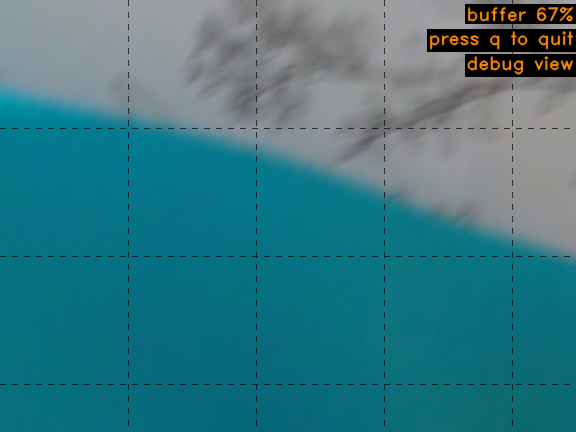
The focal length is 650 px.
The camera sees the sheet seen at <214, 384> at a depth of 9 centimeters.
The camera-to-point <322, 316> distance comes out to 9 centimeters.
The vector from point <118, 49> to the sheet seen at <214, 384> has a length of 5 centimeters.
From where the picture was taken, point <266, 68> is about 9 centimeters away.
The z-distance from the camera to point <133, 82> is 9 centimeters.
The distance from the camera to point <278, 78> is 9 centimeters.
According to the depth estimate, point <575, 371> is 9 centimeters from the camera.
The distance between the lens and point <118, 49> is 9 centimeters.
